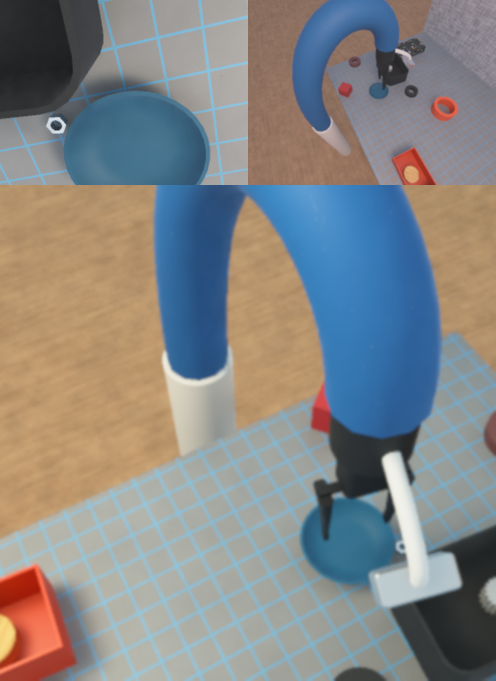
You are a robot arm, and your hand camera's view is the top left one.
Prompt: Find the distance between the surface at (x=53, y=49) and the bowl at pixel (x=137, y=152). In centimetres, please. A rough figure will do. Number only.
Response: 10

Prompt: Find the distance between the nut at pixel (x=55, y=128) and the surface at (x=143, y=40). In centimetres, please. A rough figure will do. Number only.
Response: 9

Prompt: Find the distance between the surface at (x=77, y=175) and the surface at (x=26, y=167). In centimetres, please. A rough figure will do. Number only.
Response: 5

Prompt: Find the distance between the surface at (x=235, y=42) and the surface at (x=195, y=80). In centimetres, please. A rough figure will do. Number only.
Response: 3

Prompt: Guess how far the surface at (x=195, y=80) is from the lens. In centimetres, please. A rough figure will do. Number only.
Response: 20

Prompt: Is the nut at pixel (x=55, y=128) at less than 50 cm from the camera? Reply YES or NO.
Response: YES

